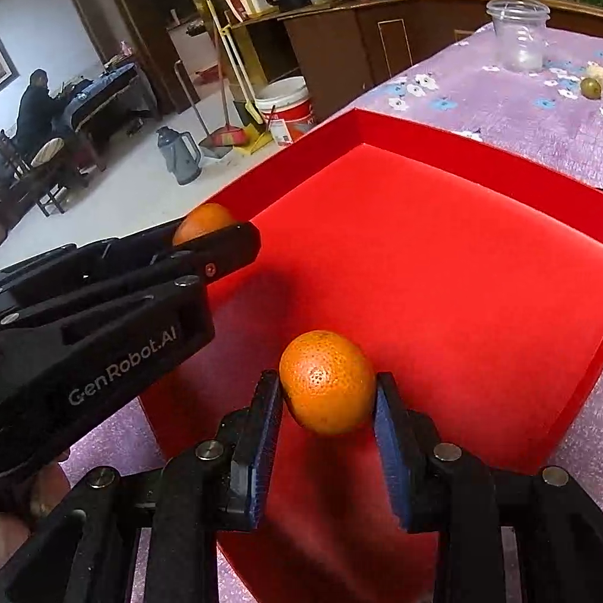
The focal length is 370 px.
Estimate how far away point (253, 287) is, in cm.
21.5
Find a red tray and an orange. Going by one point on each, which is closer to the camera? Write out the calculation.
Red tray: at (484, 277), depth ≈ 17.6 cm
Orange: at (326, 376), depth ≈ 10.8 cm
Depths: 10.8 < 17.6
Closer: orange
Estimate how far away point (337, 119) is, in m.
0.264
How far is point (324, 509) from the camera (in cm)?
12.6
